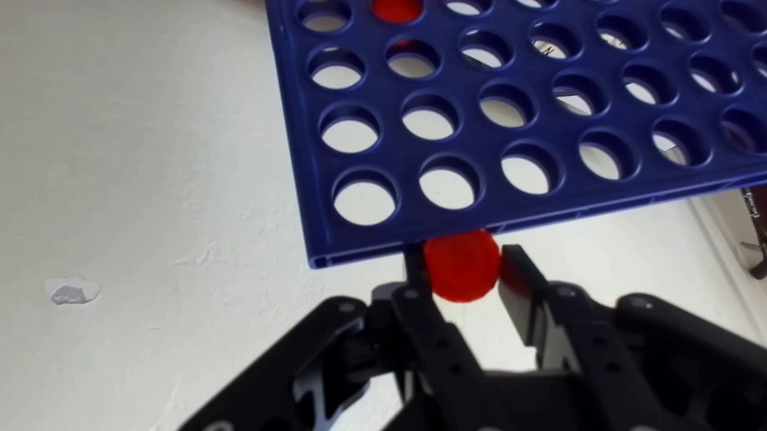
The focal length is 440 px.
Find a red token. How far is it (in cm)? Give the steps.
Position in the image: (461, 278)
Opposite edges: (458, 234), (471, 302)
Apparent size = sqrt((471 - 458)^2 + (302 - 234)^2) = 69 px
Actual size: about 2.6 cm
Depth = focal length * actual size / apparent size = 440 * 2.6 / 69 = 16.6 cm
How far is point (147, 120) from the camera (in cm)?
26.5
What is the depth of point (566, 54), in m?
0.209
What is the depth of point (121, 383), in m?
0.206
